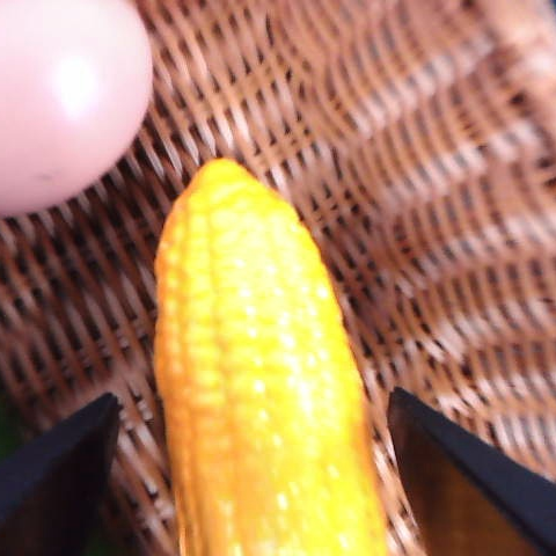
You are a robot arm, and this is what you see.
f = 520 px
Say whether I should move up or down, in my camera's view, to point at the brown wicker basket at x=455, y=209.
up
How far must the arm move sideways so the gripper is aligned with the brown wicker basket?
right: 1.9 inches
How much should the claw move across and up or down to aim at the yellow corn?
left: 0.0 inches, then up: 0.6 inches
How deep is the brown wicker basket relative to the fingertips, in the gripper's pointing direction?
1.0 inches
